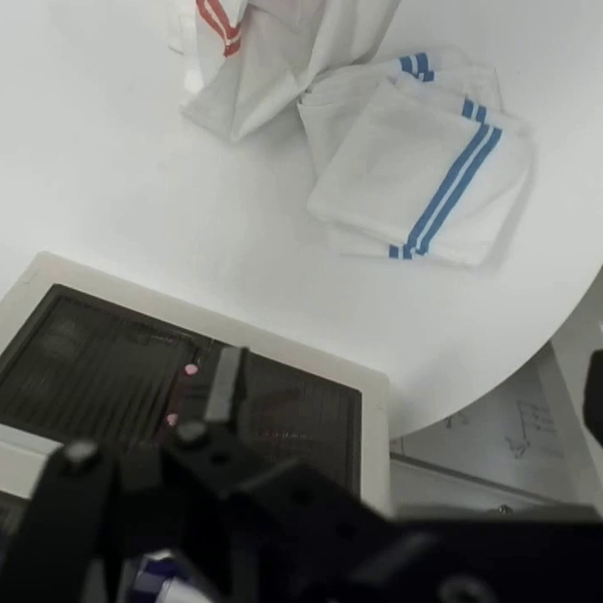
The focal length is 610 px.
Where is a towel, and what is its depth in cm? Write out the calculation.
Location: (423, 170)
Edges: (315, 165), (528, 165)
Apparent span = 528 - 315 = 213 px
Actual span ≈ 20.7 cm
Distance = focal length * actual span / apparent span = 610 * 20.7 / 213 = 59.3 cm
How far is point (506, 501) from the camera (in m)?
1.115
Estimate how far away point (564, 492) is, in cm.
115.4
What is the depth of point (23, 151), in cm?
67.9
